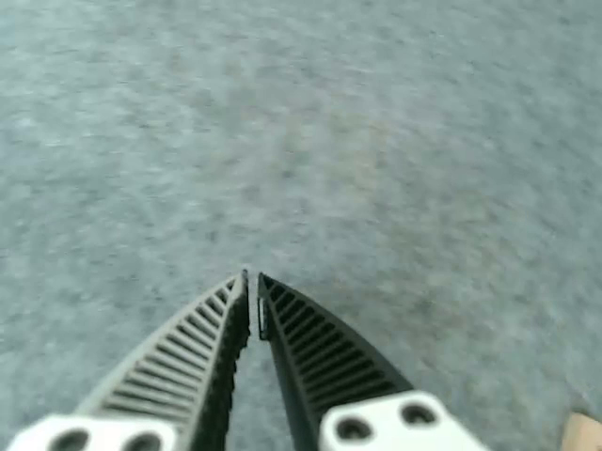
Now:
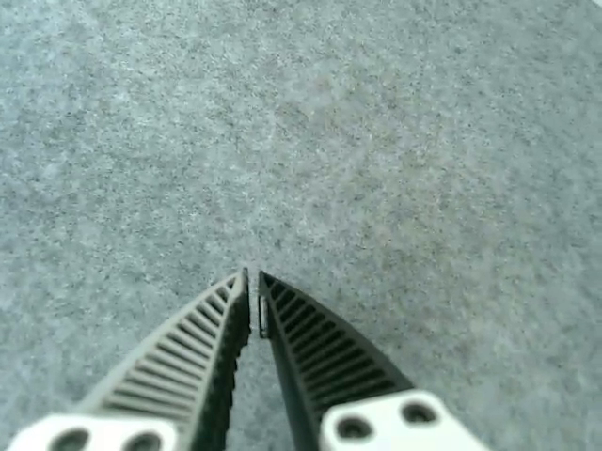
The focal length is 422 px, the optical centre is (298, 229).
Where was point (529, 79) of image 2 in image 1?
[450, 25]
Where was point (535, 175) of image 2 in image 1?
[471, 120]
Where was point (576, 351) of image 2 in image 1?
[542, 290]
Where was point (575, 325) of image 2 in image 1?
[536, 263]
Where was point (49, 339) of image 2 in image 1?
out of view
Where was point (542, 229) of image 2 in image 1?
[486, 174]
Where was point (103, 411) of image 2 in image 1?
on the gripper
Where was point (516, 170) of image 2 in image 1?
[451, 119]
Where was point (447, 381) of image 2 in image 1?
[410, 345]
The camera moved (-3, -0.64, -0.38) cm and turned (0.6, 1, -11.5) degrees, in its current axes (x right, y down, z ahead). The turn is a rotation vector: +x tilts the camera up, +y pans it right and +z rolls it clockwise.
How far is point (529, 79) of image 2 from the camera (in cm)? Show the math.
Match in image 1: (450, 25)
Lens distortion: small
Without the rotation = (450, 25) rotated by (-0.6, -1, 11.5) degrees = (478, 65)
Parallax in x = 478 - 529 = -51 px
Pixels from centre = 478 - 298 = 180 px
Depth = (focal length · move right - pixels from centre · move ahead) / parallax = (422 · (-3) - 180 · (-0.38)) / (-51) = (-1266 - (-68.4)) / (-51) = -1197.6 / (-51) = 23.5 cm
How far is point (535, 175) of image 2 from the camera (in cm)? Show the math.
Match in image 1: (471, 120)
Lens distortion: small
Without the rotation = (471, 120) rotated by (-0.6, -1, 11.5) degrees = (480, 161)
Parallax in x = 480 - 535 = -55 px
Pixels from centre = 480 - 298 = 182 px
Depth = (focal length · move right - pixels from centre · move ahead) / parallax = (422 · (-3) - 182 · (-0.38)) / (-55) = (-1266 - (-69.16)) / (-55) = -1196.84 / (-55) = 21.8 cm
